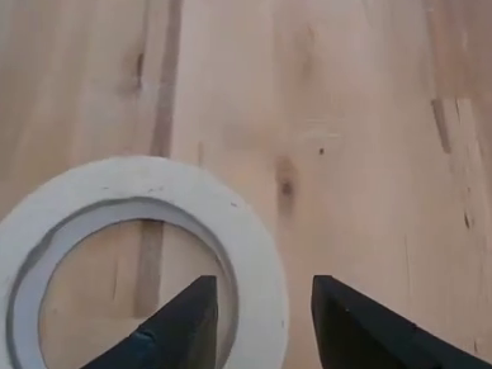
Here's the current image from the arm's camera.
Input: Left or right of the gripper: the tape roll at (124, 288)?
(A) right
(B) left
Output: B
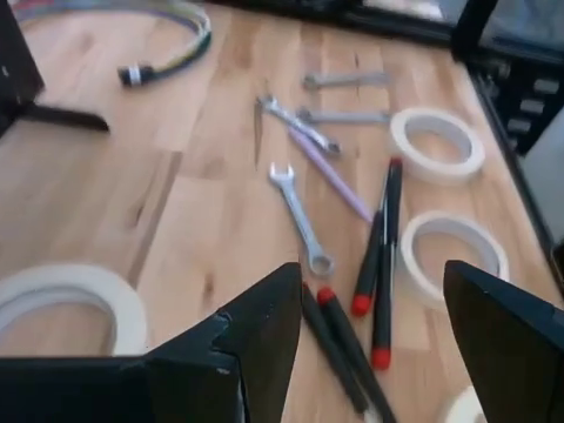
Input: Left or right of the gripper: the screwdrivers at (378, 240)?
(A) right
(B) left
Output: A
